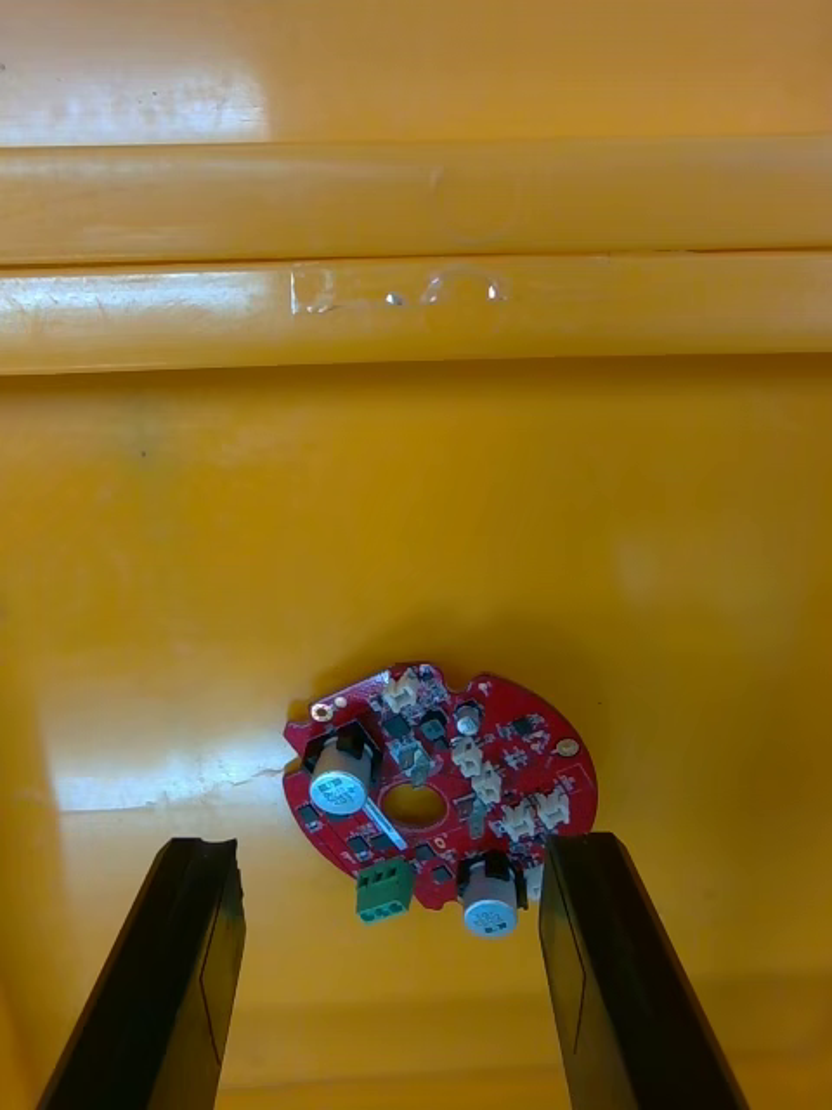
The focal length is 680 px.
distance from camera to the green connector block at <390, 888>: 8 inches
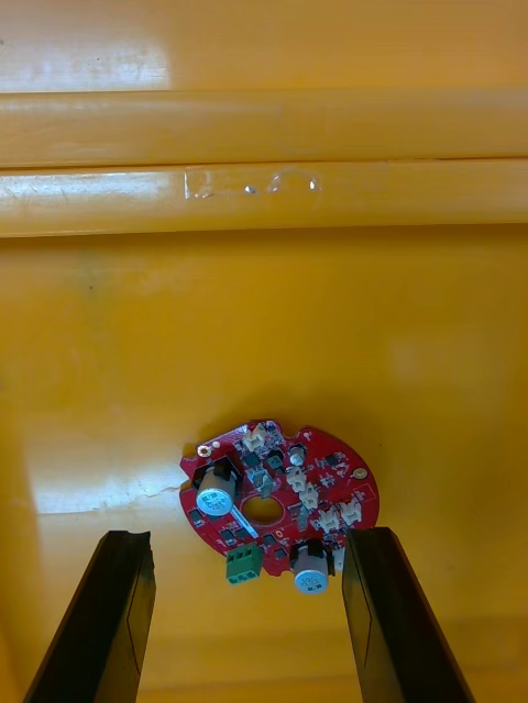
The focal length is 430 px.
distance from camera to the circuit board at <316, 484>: 8 inches
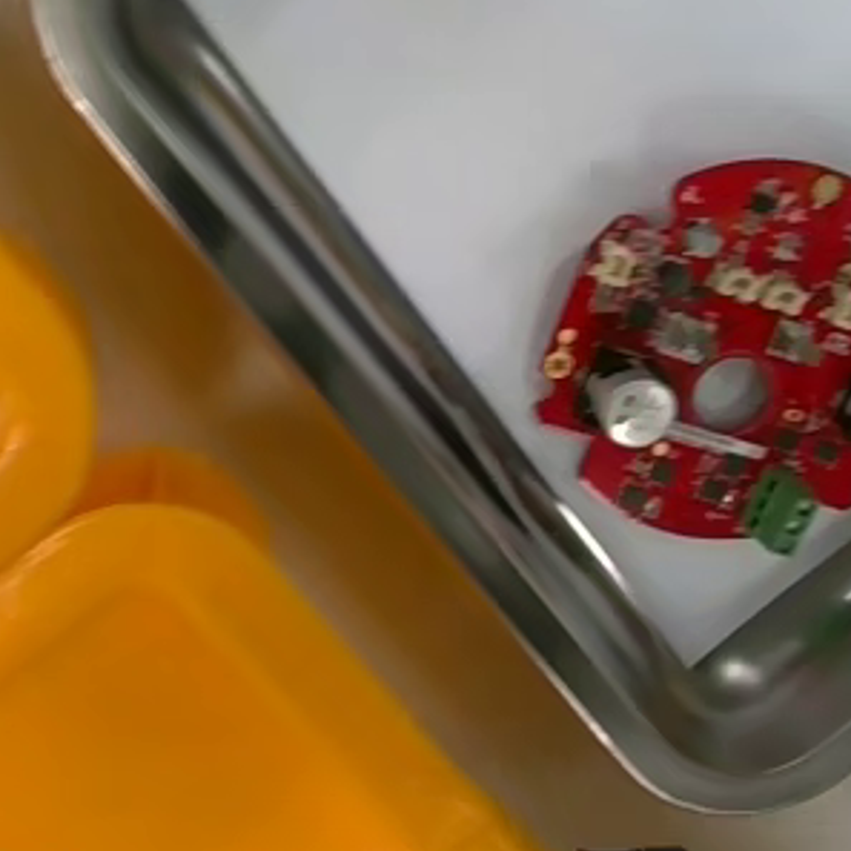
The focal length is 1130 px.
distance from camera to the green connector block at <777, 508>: 10 inches
